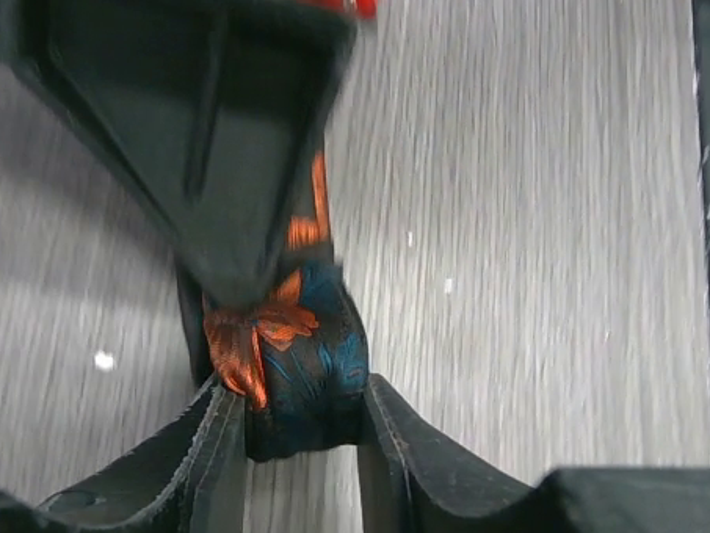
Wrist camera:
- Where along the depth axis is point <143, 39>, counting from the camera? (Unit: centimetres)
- approximately 11.6 centimetres
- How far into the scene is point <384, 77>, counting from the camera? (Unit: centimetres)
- approximately 21.0 centimetres
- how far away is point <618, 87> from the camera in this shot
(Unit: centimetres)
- approximately 23.5 centimetres
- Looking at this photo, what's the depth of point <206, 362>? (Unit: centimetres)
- approximately 16.7 centimetres
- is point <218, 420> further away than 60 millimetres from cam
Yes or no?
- yes
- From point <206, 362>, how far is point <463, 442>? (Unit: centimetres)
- approximately 7.8 centimetres
